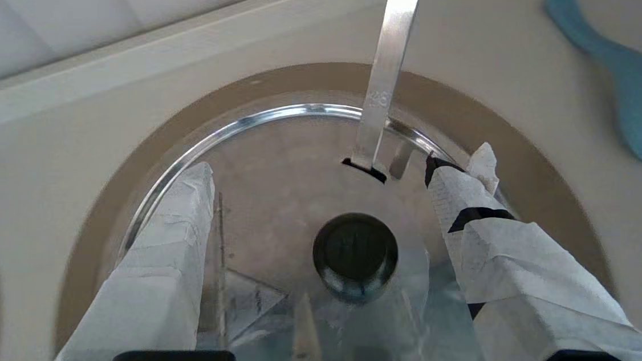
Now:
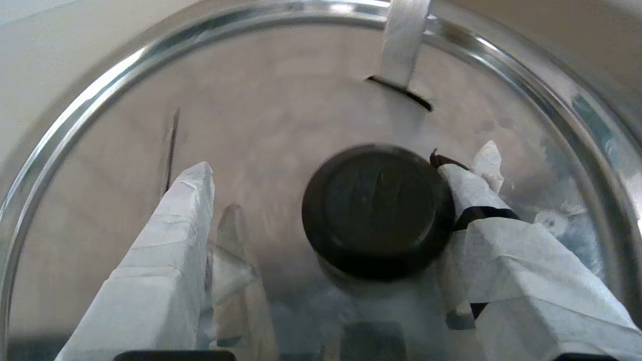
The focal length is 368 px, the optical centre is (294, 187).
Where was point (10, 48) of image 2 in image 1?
[73, 124]
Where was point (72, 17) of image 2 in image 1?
[117, 101]
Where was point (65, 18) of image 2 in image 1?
[113, 101]
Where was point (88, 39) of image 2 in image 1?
[131, 119]
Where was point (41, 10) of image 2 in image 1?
[94, 94]
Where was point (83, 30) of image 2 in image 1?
[127, 111]
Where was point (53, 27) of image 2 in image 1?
[104, 108]
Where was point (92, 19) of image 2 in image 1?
[132, 102]
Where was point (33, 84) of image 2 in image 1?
[94, 153]
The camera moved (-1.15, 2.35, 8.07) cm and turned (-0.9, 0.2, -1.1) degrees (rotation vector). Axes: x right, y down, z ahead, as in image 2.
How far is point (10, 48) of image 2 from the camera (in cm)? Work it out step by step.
Match in image 1: (73, 124)
Lens distortion: small
Corrected for the turn = (73, 124) rotated by (0.9, -0.2, 1.1) degrees = (72, 114)
Shift in y = 114 - 48 = 66 px
Pixels from centre = 114 - 187 = -73 px
Depth = (focal length * move down - pixels from centre * move ahead) / shift = (368 * 2.35 - (-73) * 8.07) / 66 = (864.8 - (-589.11)) / 66 = 1453.91 / 66 = 22.0 cm
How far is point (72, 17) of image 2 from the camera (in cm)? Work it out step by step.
Match in image 1: (117, 101)
Lens distortion: small
Corrected for the turn = (117, 101) rotated by (0.9, -0.2, 1.1) degrees = (116, 91)
Shift in y = 91 - 17 = 74 px
Pixels from centre = 91 - 187 = -96 px
Depth = (focal length * move down - pixels from centre * move ahead) / shift = (368 * 2.35 - (-96) * 8.07) / 74 = (864.8 - (-774.72)) / 74 = 1639.52 / 74 = 22.2 cm
